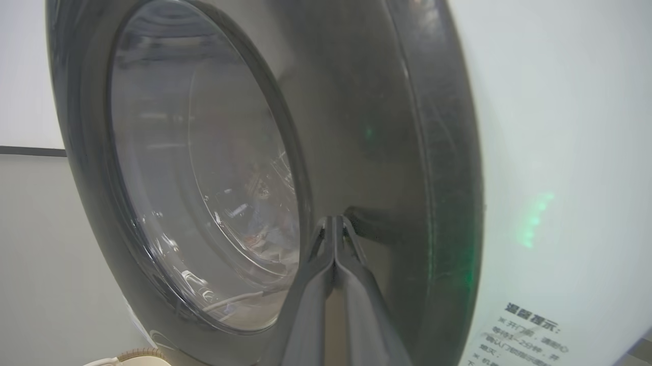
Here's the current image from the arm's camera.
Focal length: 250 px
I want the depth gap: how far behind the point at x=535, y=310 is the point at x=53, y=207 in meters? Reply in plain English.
The point at x=53, y=207 sits 0.721 m further back.
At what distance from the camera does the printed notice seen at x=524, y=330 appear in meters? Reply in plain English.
Roughly 0.086 m from the viewpoint.
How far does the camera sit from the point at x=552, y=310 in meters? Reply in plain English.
Roughly 0.083 m from the viewpoint.
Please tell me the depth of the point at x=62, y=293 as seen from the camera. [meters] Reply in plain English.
0.547 m from the camera.
